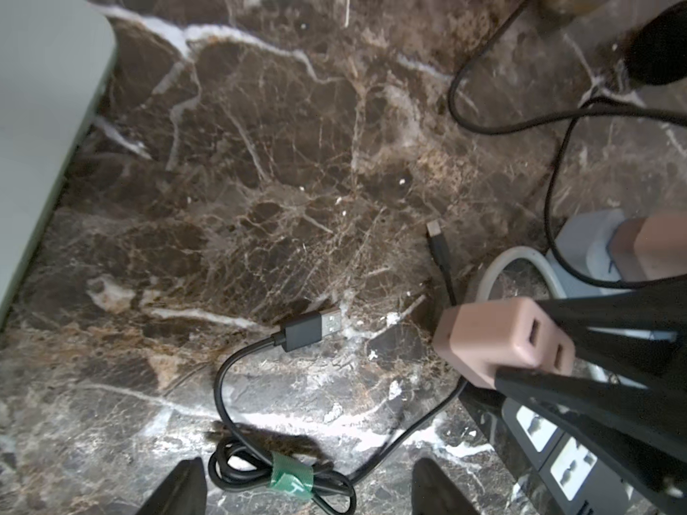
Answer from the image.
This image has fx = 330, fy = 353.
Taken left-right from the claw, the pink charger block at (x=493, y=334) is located 8.2cm right.
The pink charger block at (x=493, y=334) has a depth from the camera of 14.1cm.
